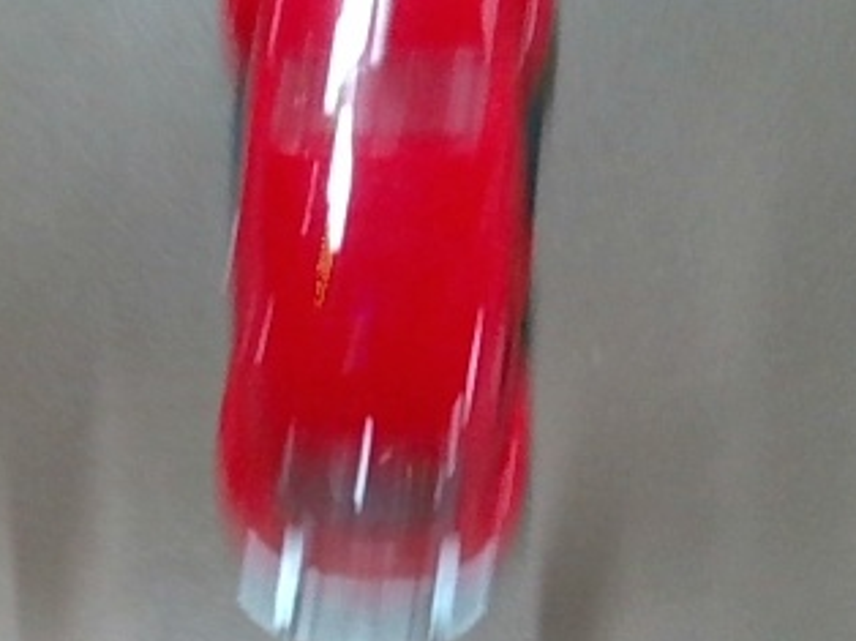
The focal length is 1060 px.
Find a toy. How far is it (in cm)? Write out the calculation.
Location: (383, 219)
Edge pixels: (238, 214), (529, 217)
Span in pixels = sqrt((529 - 238)^2 + (217 - 214)^2) = 291 px
Actual span: about 3.7 cm
Distance = focal length * actual span / span in pixels = 1060 * 3.7 / 291 = 13.5 cm
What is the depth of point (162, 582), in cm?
17.6
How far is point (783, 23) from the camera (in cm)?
15.3
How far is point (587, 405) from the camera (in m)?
0.165
